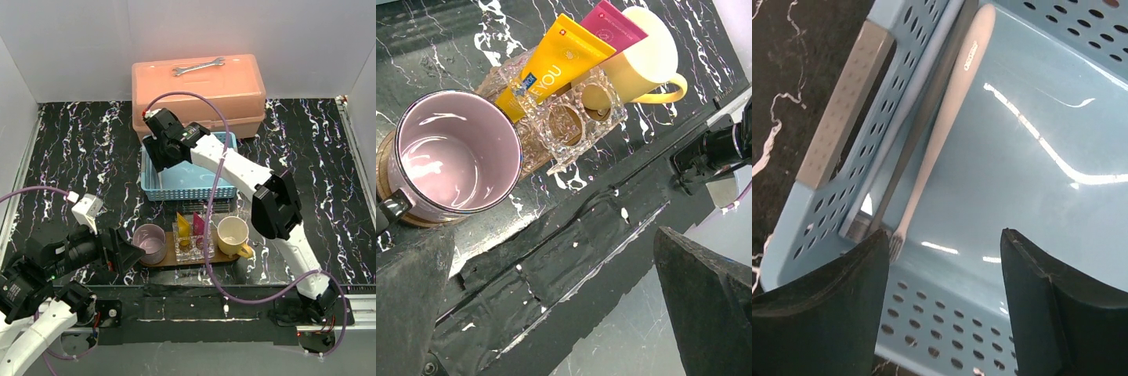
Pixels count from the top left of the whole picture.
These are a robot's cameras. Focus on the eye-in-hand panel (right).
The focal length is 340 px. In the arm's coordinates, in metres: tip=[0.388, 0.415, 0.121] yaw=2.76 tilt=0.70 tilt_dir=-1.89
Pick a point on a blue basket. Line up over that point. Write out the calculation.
Blue basket: at (1088, 196)
Spot straight below the gripper: (952, 194)
Offset right in the image ≈ 0.095 m
Offset up in the image ≈ -0.002 m
Image right, in the arm's axes = (cos(yaw), sin(yaw)) = (cos(2.76), sin(2.76)) = (-0.928, 0.372)
Image up, in the arm's axes = (-sin(yaw), cos(yaw)) = (-0.372, -0.928)
Move = offset right × image right + offset up × image up = 0.095 × (-0.928, 0.372) + (-0.002) × (-0.372, -0.928) = (-0.087, 0.037) m
New position = tip + move = (0.388, 0.415) + (-0.087, 0.037) = (0.301, 0.452) m
Distance to move = √((-0.087)² + 0.037²) = 0.095 m
Lined up to begin with (within 0.02 m)? 0.095 ≥ 0.02, so no
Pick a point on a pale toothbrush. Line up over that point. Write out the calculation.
Pale toothbrush: at (942, 117)
Spot straight below the gripper: (952, 194)
Offset right in the image ≈ -0.006 m
Offset up in the image ≈ 0.053 m
Image right, in the arm's axes = (cos(yaw), sin(yaw)) = (cos(2.76), sin(2.76)) = (-0.928, 0.372)
Image up, in the arm's axes = (-sin(yaw), cos(yaw)) = (-0.372, -0.928)
Move = offset right × image right + offset up × image up = -0.006 × (-0.928, 0.372) + 0.053 × (-0.372, -0.928) = (-0.014, -0.051) m
New position = tip + move = (0.388, 0.415) + (-0.014, -0.051) = (0.374, 0.364) m
Distance to move = √((-0.014)² + (-0.051)²) = 0.053 m
Lined up to begin with (within 0.02 m)? 0.053 ≥ 0.02, so no
